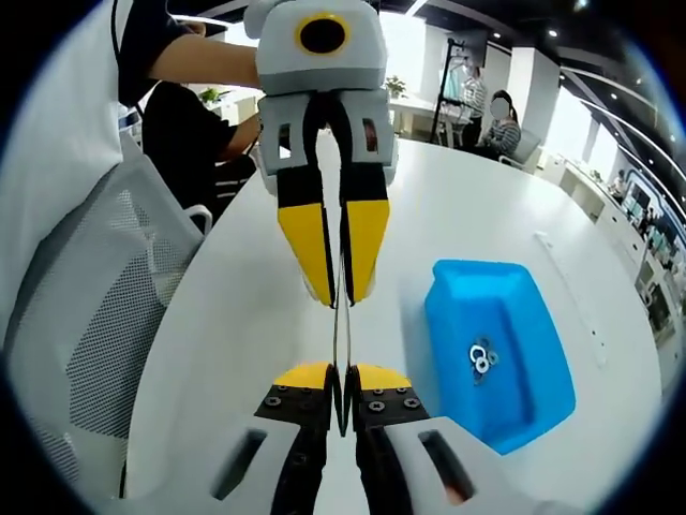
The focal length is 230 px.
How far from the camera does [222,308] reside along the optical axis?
7.87 inches

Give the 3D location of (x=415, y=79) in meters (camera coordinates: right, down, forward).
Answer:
(1.235, -3.172, 2.852)

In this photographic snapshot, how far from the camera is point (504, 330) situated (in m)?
0.19

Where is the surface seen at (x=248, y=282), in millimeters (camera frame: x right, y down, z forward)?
(-102, 22, 225)

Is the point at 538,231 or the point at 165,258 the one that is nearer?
the point at 165,258

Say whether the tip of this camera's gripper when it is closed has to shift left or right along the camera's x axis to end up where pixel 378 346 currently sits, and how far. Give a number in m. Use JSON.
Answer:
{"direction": "right", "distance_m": 0.026}

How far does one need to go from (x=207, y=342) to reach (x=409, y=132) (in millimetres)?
3024

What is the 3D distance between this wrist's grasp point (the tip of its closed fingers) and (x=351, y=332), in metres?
0.07

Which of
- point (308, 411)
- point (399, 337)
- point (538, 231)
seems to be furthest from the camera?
point (538, 231)

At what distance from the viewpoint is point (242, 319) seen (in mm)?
195

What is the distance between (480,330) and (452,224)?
181mm

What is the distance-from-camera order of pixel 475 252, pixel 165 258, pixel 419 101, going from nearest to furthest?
1. pixel 165 258
2. pixel 475 252
3. pixel 419 101

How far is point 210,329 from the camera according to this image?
183mm

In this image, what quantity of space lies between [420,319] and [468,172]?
0.48 m

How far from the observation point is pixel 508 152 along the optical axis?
58.69 inches

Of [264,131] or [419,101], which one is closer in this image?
[264,131]

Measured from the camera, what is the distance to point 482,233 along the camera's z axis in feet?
1.02

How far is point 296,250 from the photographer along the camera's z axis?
0.322 feet

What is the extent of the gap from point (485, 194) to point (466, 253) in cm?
24.3

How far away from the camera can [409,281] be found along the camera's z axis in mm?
238

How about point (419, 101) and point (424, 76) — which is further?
point (424, 76)

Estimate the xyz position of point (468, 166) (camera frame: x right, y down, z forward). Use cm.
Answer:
(35.2, -27.0, 53.1)

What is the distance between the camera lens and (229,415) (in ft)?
0.43

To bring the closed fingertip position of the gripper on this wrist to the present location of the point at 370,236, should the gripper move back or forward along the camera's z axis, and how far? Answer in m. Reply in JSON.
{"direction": "back", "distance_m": 0.024}

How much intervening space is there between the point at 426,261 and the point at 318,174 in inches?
7.68

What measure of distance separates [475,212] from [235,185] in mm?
745

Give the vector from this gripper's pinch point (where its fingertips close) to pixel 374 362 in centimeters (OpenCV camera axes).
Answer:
(2.1, 2.1, 4.9)
